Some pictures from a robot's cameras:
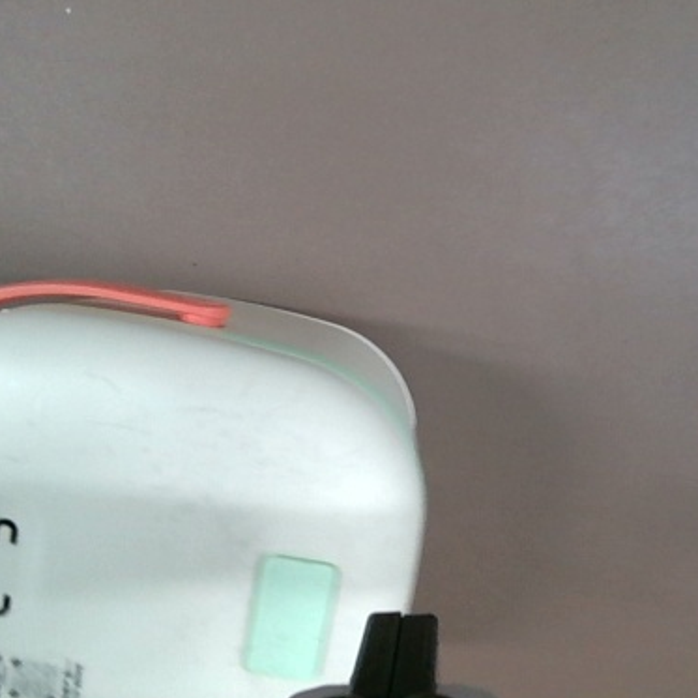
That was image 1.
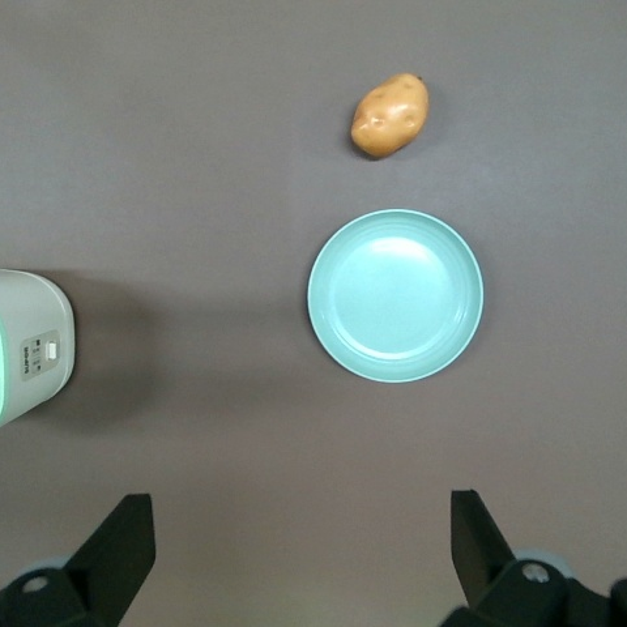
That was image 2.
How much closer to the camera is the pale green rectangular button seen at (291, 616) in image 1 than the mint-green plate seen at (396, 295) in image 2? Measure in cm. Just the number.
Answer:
35.5
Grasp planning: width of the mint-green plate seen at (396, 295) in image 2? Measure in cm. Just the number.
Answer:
20.2
